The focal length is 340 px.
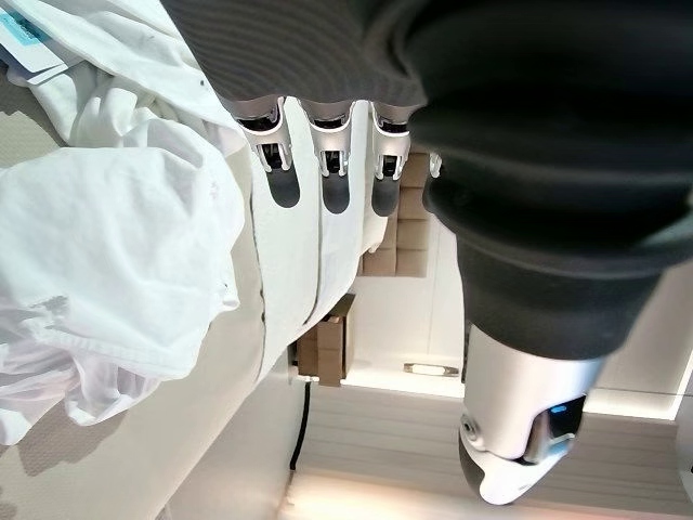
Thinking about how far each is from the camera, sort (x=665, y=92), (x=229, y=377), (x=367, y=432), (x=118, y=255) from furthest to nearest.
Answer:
(x=367, y=432) > (x=229, y=377) > (x=118, y=255) > (x=665, y=92)

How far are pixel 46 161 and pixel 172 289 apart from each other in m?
0.096

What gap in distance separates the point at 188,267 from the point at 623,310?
0.799 feet

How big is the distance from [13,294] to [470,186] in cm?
22.2

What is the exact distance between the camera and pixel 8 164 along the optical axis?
20.7 centimetres

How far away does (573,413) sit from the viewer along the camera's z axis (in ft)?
0.313

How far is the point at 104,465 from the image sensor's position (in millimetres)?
293

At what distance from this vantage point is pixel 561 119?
51 mm

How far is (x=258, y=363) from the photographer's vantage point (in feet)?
1.886

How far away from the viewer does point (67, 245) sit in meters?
0.186

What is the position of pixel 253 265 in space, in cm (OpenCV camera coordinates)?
(-15.1, -2.2, 50.7)

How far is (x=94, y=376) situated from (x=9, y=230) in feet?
0.317

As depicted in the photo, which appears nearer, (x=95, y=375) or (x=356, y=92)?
(x=356, y=92)

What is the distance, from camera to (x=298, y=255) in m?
0.701

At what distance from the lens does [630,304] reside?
0.070 m

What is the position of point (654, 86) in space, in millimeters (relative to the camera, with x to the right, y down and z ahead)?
(42, -27, 47)

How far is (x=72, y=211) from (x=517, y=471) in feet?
0.800

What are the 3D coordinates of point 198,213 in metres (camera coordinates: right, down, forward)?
(-0.107, -0.046, 0.234)

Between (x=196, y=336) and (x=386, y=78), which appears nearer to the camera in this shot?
(x=386, y=78)

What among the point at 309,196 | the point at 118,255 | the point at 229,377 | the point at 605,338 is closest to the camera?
the point at 605,338

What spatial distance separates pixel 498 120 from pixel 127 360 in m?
0.239

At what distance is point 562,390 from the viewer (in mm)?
88
